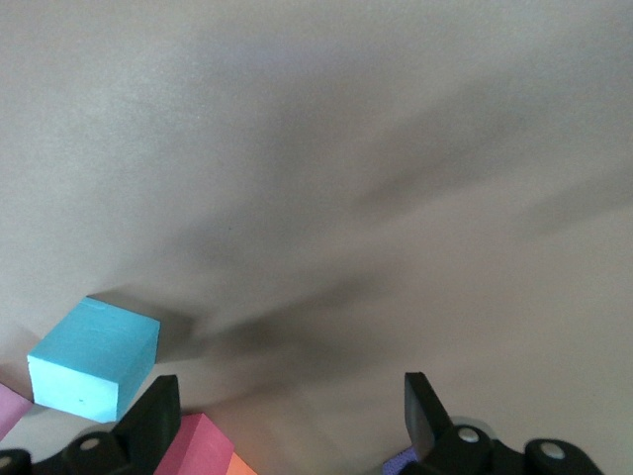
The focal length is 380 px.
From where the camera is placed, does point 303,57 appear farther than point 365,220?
No

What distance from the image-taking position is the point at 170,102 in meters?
0.201

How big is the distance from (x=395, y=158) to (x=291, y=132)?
0.184 ft

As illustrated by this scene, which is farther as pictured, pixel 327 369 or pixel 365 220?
pixel 327 369

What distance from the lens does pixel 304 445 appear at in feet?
1.207

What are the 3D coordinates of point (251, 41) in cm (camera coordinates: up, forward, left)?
(9.3, 17.9, 3.2)

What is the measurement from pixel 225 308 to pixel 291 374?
3.21 inches

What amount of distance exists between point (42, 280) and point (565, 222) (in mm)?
361

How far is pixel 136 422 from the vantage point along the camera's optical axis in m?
0.114

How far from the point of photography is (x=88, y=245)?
267mm

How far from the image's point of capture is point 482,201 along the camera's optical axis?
0.674ft

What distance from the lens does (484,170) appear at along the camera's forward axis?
196 millimetres

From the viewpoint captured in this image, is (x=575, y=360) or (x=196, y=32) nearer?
(x=196, y=32)

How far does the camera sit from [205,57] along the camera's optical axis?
0.186 m

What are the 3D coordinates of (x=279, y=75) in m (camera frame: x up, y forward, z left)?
(0.080, 0.186, 0.019)

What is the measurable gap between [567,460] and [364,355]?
0.198 meters

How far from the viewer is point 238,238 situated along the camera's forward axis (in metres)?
0.243

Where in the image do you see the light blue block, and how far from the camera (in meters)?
[94,359], 0.260 meters
